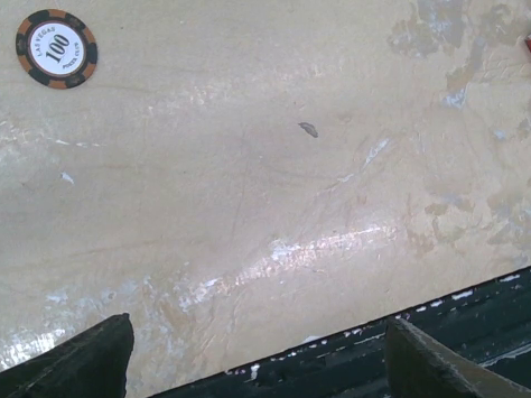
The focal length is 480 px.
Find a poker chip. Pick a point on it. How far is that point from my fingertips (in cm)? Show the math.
Where the fingertips would meet: pixel (258, 325), depth ~ 14.8 cm
Poker chip: pixel (57, 51), depth ~ 25.4 cm
Ahead = object depth - fingertip depth = 25.4 - 14.8 = 10.6 cm
Right of the fingertips ~ -11.2 cm
Down from the fingertips ~ -12.8 cm
Total distance = sqrt(ahead**2 + right**2 + down**2) = sqrt(10.6**2 + (-11.2)**2 + (-12.8)**2) = 20.0 cm
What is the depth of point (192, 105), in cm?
28.2
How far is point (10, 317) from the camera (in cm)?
27.1
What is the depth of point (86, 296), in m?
0.282
